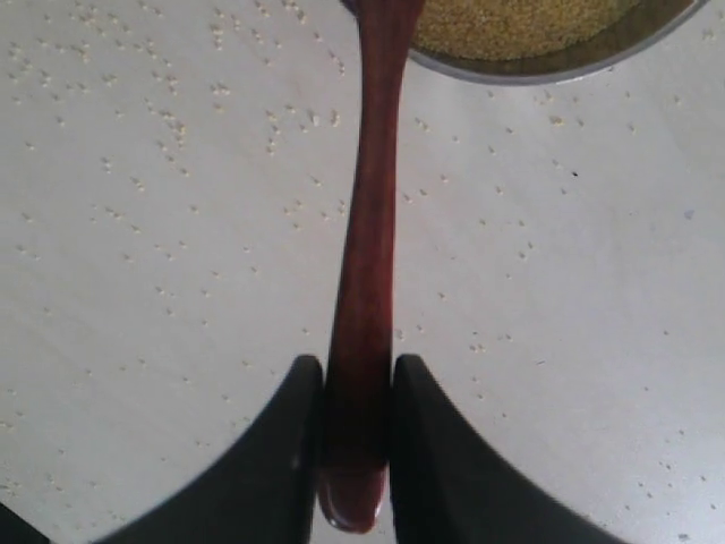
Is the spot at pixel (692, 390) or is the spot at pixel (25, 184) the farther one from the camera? The spot at pixel (692, 390) is the more distant one.
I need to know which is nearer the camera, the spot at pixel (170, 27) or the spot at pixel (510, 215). The spot at pixel (170, 27) is closer to the camera.
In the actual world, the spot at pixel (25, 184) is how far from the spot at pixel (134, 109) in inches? approx 2.2in
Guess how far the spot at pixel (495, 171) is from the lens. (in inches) It's roughly 9.4in from the lens.
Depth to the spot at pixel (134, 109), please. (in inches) Around 8.8in.
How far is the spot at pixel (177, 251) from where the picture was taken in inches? 9.6in from the camera.
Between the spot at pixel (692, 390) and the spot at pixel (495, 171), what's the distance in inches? Just about 6.2in.
